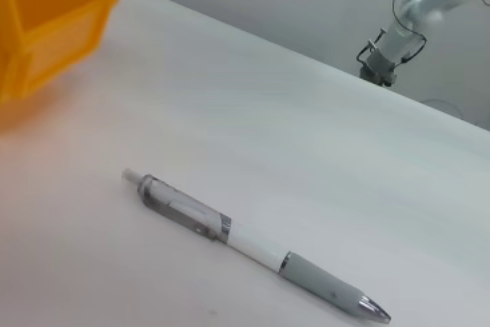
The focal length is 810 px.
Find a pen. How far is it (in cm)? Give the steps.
Location: (160, 196)
Endpoints: (125, 178), (389, 321)
Size in the image = √((389 − 125)² + (321 − 178)²) = 300 px
Physical size ≈ 15.1 cm
Distance = focal length × physical size ÷ size in the image = 810 × 15.1 ÷ 300 = 40.8 cm
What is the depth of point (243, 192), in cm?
46.1
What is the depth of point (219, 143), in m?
0.511
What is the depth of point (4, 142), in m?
0.417
